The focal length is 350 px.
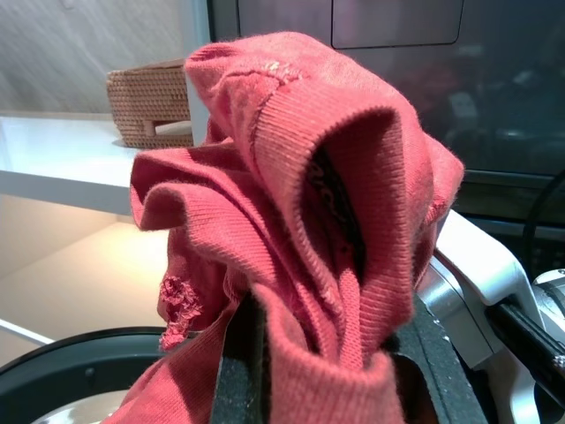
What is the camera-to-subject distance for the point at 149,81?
51.6 centimetres

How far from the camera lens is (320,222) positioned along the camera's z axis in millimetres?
77

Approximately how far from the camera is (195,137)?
1.215 ft

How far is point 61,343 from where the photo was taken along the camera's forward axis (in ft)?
1.229

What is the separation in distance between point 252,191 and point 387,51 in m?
0.255

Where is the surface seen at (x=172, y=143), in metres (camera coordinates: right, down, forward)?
(-0.174, -0.116, 0.552)

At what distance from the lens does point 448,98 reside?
274mm

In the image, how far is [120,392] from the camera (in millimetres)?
370

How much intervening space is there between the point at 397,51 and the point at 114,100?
0.472 meters

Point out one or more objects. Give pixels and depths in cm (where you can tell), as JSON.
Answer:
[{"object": "white shelf", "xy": [79, 160]}, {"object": "brown woven box", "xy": [152, 107], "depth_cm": 53.5}]

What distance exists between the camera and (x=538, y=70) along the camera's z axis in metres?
0.244

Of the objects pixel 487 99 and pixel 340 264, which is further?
pixel 487 99

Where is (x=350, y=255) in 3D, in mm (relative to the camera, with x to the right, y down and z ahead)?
(15, 9, 76)

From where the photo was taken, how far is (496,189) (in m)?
0.287

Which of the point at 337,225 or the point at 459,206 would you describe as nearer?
the point at 337,225

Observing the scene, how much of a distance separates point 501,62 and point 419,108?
0.063m

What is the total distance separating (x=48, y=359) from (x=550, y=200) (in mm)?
496

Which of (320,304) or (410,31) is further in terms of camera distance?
(410,31)
